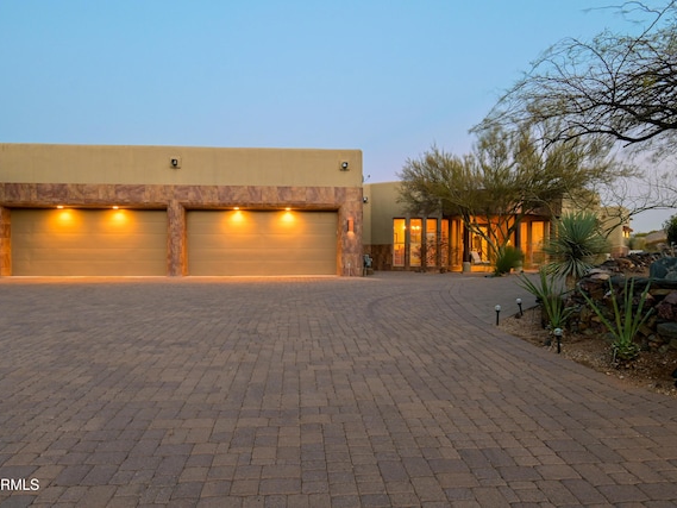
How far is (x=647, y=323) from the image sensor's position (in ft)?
16.9

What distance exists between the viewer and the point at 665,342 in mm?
4879

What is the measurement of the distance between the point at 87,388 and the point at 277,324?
3.65m

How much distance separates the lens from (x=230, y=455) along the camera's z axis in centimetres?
293

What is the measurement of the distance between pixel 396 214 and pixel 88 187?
14864 millimetres

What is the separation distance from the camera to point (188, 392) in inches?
164

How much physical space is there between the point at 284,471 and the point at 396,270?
70.3 ft

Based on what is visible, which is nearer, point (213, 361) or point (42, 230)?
point (213, 361)

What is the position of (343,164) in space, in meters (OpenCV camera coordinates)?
(0.20, -3.74, 18.38)

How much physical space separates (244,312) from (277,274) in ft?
33.2

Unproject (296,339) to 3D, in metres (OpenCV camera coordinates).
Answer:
(-0.61, 1.26, 6.42)

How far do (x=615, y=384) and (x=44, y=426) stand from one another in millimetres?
5152

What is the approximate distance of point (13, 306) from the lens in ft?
31.6

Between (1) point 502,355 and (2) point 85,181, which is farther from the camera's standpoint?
(2) point 85,181

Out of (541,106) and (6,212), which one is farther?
(6,212)

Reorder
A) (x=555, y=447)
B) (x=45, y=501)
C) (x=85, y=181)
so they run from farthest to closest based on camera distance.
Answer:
1. (x=85, y=181)
2. (x=555, y=447)
3. (x=45, y=501)

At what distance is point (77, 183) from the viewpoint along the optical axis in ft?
57.2

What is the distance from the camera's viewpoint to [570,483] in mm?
2603

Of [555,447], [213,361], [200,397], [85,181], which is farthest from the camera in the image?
[85,181]

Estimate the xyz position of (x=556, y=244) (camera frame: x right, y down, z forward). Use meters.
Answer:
(4.01, -0.18, 8.11)

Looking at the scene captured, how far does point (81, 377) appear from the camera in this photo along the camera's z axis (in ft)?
15.0

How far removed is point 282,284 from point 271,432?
11.6m

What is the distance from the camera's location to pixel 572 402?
3.93 metres
